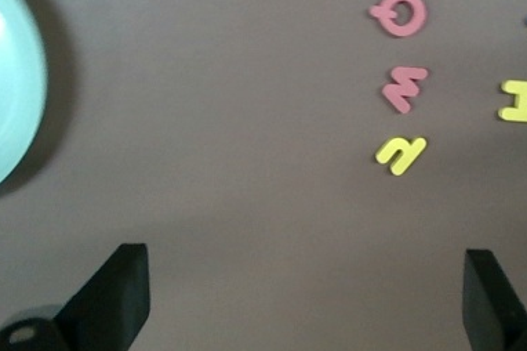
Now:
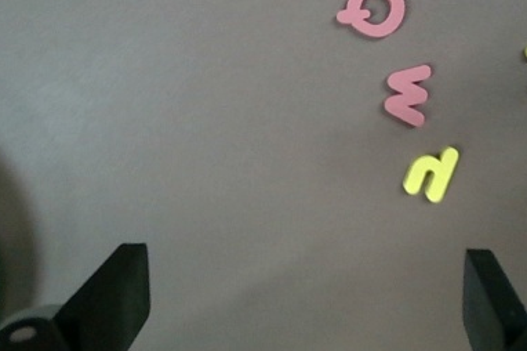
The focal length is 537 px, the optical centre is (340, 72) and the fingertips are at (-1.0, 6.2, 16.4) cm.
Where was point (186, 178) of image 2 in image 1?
[210, 94]
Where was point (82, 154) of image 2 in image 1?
[135, 48]
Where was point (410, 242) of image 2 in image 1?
[366, 201]
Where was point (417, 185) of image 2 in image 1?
[386, 158]
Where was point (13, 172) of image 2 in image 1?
[76, 43]
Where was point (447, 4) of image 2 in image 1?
[456, 29]
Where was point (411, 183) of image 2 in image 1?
[383, 155]
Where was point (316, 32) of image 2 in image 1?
[350, 16]
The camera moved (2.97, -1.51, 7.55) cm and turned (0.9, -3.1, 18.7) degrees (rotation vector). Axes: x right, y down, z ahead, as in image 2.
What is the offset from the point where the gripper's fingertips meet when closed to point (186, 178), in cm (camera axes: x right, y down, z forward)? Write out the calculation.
In image 1: (210, 94)
Lens distortion: small
Corrected for the turn = (210, 94) rotated by (-0.9, 3.1, -18.7) degrees = (255, 137)
Disparity in x = 255 - 186 = 69 px
Pixels from centre = 255 - 340 = -85 px
Depth = (focal length * move right - pixels from centre * move ahead) / disparity = (537 * 2.97 - (-85) * 7.55) / 69 = (1594.89 - (-641.75)) / 69 = 2236.64 / 69 = 32.4 cm
Right of the camera = (x - centre x) * depth / focal length = (186 - 340) * 32.4 / 537 = -9.3 cm
Down from the camera = (y - centre y) * depth / focal length = (178 - 72) * 32.4 / 537 = 6.4 cm
From the fingertips = (right, down, depth) - fingertips = (-9.3, 6.4, 32.4) - (-1.0, 6.2, 16.4) = (-8.3, 0.2, 16.0) cm
Between the fingers? no
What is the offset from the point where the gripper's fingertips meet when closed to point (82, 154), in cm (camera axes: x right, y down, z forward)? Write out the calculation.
In image 1: (135, 48)
Lens distortion: small
Corrected for the turn = (135, 48) rotated by (-0.9, 3.1, -18.7) degrees = (171, 118)
Disparity in x = 171 - 82 = 89 px
Pixels from centre = 171 - 340 = -169 px
Depth = (focal length * move right - pixels from centre * move ahead) / disparity = (537 * 2.97 - (-169) * 7.55) / 89 = (1594.89 - (-1275.95)) / 89 = 2870.84 / 89 = 32.3 cm
Right of the camera ≈ -15.7 cm
Down from the camera ≈ 5.0 cm
From the fingertips = (right, down, depth) - fingertips = (-15.7, 5.0, 32.3) - (-1.0, 6.2, 16.4) = (-14.7, -1.2, 15.9) cm
Between the fingers? no
